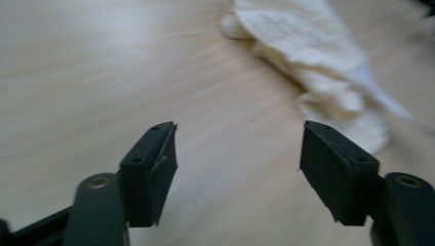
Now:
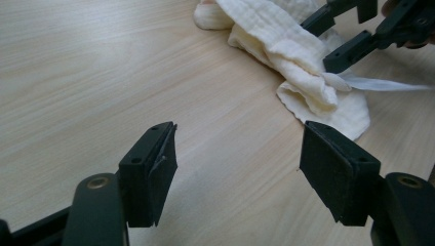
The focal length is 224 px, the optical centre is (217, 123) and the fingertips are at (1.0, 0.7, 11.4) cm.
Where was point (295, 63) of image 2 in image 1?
[317, 70]
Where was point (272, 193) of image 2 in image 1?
[286, 197]
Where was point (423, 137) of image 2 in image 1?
out of view
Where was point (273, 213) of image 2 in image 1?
[285, 216]
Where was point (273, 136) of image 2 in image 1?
[291, 145]
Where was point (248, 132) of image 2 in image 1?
[266, 139]
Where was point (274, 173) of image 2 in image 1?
[289, 179]
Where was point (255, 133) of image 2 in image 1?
[273, 140]
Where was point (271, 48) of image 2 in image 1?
[291, 58]
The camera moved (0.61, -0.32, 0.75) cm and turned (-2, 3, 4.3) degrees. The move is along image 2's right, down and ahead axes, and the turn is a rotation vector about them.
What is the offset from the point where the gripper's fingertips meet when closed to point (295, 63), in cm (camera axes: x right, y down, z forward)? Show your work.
Match in image 1: (317, 70)
Lens distortion: small
With the camera's turn undone = (317, 70) rotated by (2, -3, -4.3) degrees = (300, 56)
Shift in y = 56 - 63 = -7 px, too small to triangulate
Estimated depth ~ 19.7 cm
Right of the camera = (x - centre x) * depth / focal length = (295 - 217) * 19.7 / 224 = 6.9 cm
Down from the camera = (y - centre y) * depth / focal length = (63 - 123) * 19.7 / 224 = -5.3 cm
From the fingertips = (right, down, depth) - fingertips = (6.9, -5.3, 19.7) - (1.0, 0.7, 11.4) = (5.9, -6.0, 8.3) cm
Is that point where the fingertips would close? no
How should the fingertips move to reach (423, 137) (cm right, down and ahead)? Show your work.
Match in image 1: out of view, so can't triangulate
Estimated depth ~ 21.0 cm
Right of the camera ~ 19.5 cm
Down from the camera ~ 1.4 cm
From the fingertips = (right, down, depth) - fingertips = (19.5, 1.4, 21.0) - (1.0, 0.7, 11.4) = (18.5, 0.7, 9.6) cm
Is that point where the fingertips would close? no
